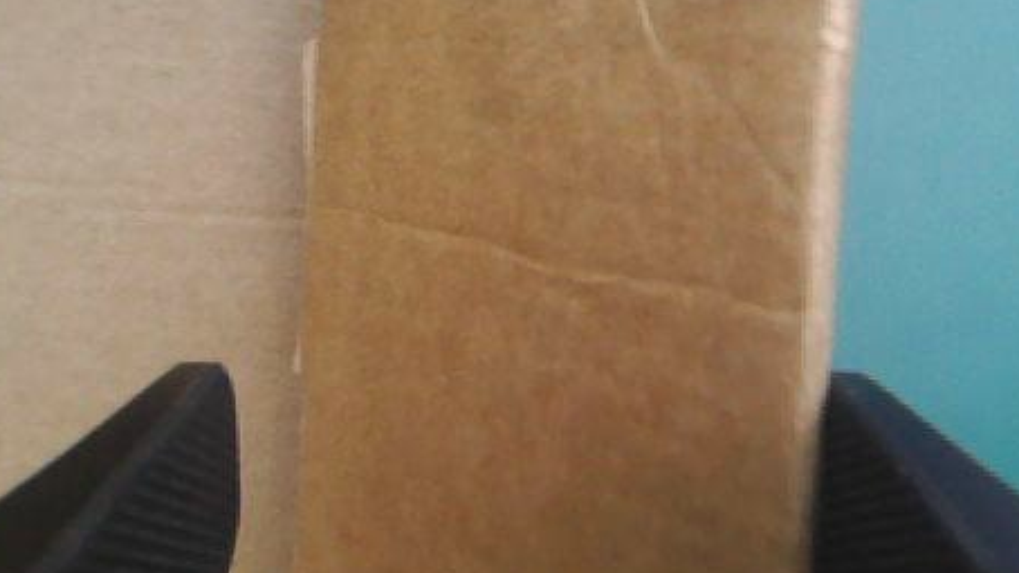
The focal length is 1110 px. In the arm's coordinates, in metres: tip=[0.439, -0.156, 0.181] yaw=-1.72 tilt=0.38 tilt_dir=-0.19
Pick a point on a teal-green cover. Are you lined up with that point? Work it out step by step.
Teal-green cover: at (995, 273)
Spot straight below the gripper: (515, 413)
Error right in the picture: about 0.095 m
Error up in the picture: about 0.012 m
Picture right, in the arm's axes = (cos(yaw), sin(yaw)) = (cos(-1.72), sin(-1.72)) = (-0.149, -0.989)
Picture up, in the arm's axes = (-sin(yaw), cos(yaw)) = (0.989, -0.149)
Move = error right * picture right + error up * picture up = 0.095 * (-0.149, -0.989) + 0.012 * (0.989, -0.149) = (-0.002, -0.096) m
Target = tip + move = (0.439, -0.156) + (-0.002, -0.096) = (0.437, -0.252) m
Distance to move = sqrt((-0.002)^2 + (-0.096)^2) = 0.096 m
Lined up (within 0.02 m)? 0.096 >= 0.02, so no
